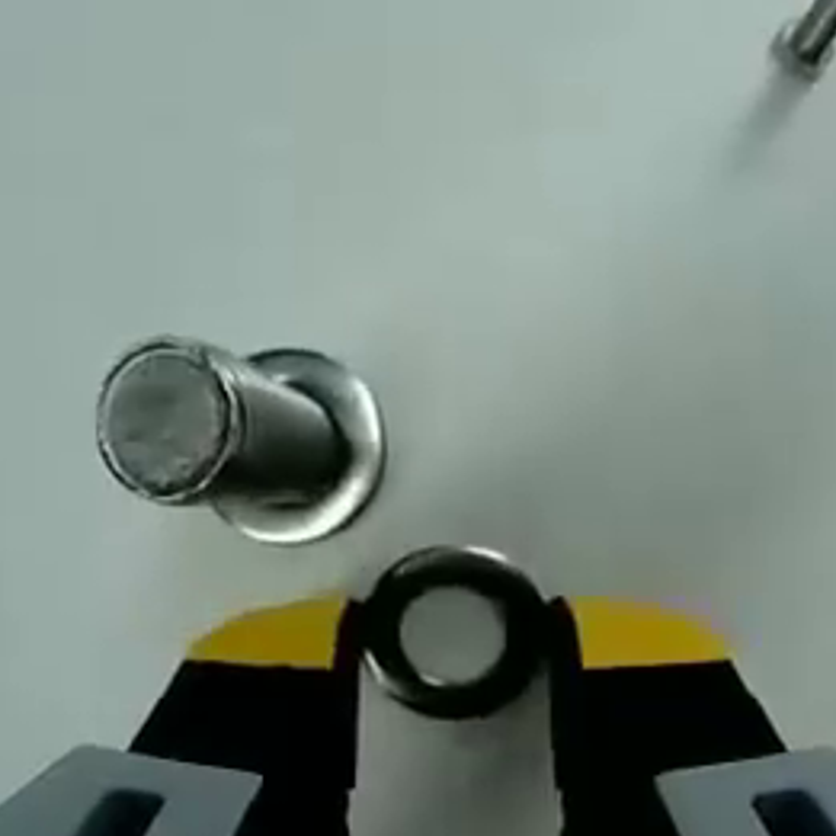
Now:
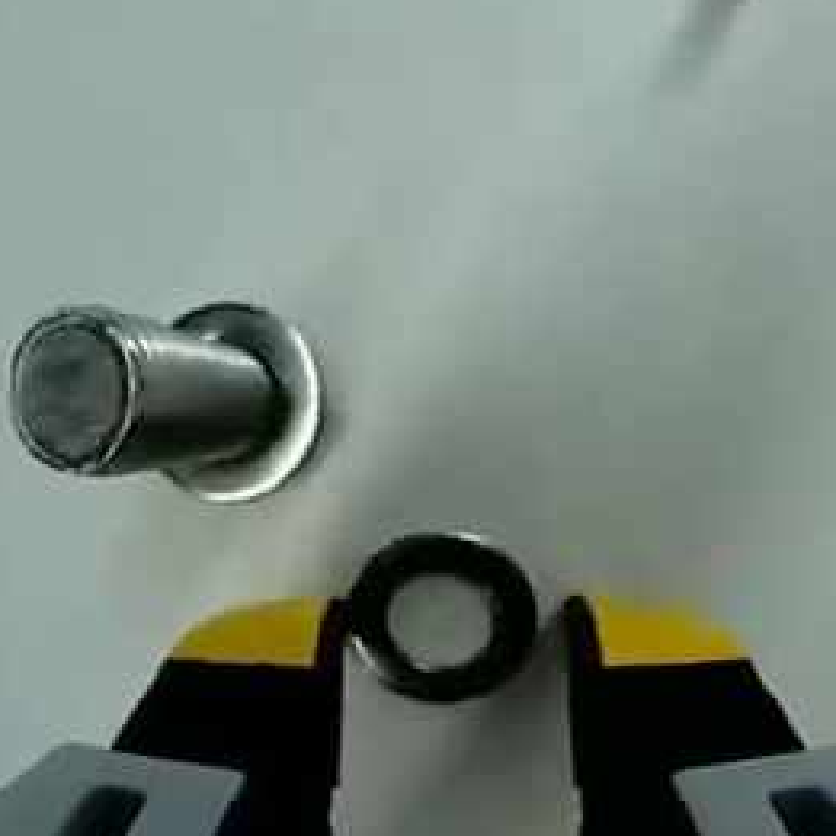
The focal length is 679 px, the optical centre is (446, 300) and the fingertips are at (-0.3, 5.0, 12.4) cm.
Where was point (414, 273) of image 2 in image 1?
[478, 336]
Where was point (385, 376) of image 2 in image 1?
[442, 432]
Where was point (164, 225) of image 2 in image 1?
[225, 263]
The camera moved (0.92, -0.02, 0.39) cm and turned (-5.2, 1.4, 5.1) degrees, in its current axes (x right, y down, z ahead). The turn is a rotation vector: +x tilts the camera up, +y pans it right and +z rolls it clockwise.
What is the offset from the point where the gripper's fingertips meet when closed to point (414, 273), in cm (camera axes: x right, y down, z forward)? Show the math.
Same point in image 1: (478, 336)
Lens distortion: small
Without the rotation = (478, 336) rotated by (5.2, -1.4, -5.1) degrees = (462, 272)
Disparity in x = 462 - 414 = 48 px
Pixels from centre = 462 - 446 = 16 px
Depth = (focal length * move right - pixels from centre * move ahead) / disparity = (679 * 0.92 - 16 * 0.39) / 48 = (624.68 - 6.24) / 48 = 618.44 / 48 = 12.9 cm
Right of the camera = (x - centre x) * depth / focal length = (414 - 446) * 12.9 / 679 = -0.6 cm
Down from the camera = (y - centre y) * depth / focal length = (273 - 300) * 12.9 / 679 = -0.5 cm
From the fingertips = (right, down, depth) - fingertips = (-0.6, -0.5, 12.9) - (-0.3, 5.0, 12.4) = (-0.3, -5.5, 0.5) cm
Between the fingers? no
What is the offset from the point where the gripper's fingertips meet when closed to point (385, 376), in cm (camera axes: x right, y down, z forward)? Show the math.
Same point in image 1: (442, 432)
Lens distortion: small
Without the rotation = (442, 432) rotated by (5.2, -1.4, -5.1) degrees = (434, 370)
Disparity in x = 434 - 385 = 49 px
Pixels from centre = 434 - 446 = -12 px
Depth = (focal length * move right - pixels from centre * move ahead) / disparity = (679 * 0.92 - (-12) * 0.39) / 49 = (624.68 - (-4.68)) / 49 = 629.36 / 49 = 12.8 cm
Right of the camera = (x - centre x) * depth / focal length = (385 - 446) * 12.8 / 679 = -1.1 cm
Down from the camera = (y - centre y) * depth / focal length = (376 - 300) * 12.8 / 679 = 1.4 cm
From the fingertips = (right, down, depth) - fingertips = (-1.1, 1.4, 12.8) - (-0.3, 5.0, 12.4) = (-0.8, -3.6, 0.4) cm
Between the fingers? no
